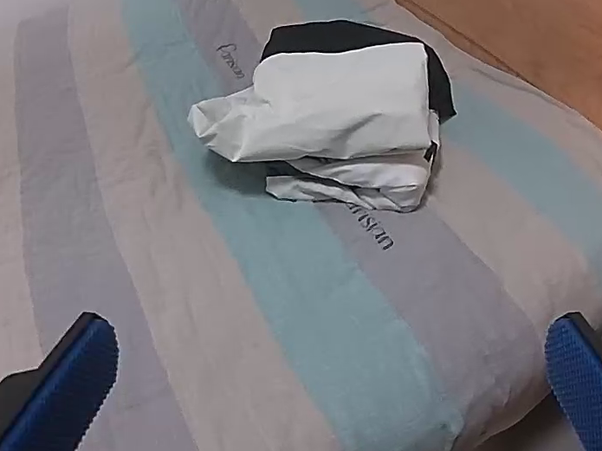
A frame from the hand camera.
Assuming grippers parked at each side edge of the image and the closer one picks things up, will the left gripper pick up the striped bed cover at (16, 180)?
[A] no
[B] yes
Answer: B
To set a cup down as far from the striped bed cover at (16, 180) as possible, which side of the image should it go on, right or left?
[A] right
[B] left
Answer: A
